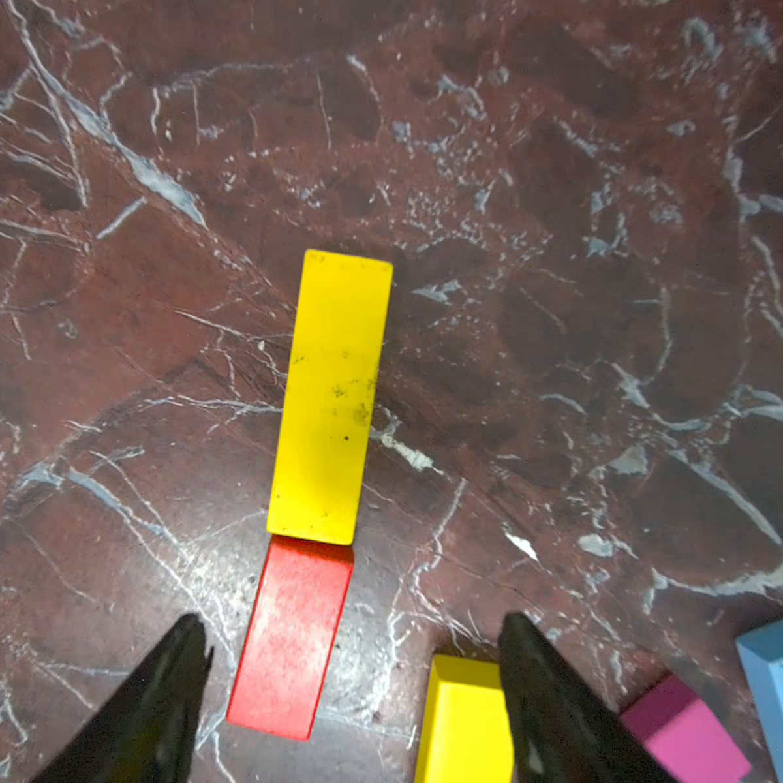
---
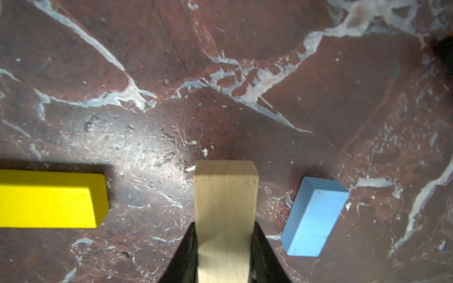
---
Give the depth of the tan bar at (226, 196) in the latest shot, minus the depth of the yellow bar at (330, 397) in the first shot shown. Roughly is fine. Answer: -73 mm.
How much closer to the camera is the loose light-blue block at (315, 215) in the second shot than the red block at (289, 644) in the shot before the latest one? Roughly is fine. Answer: 33 mm.
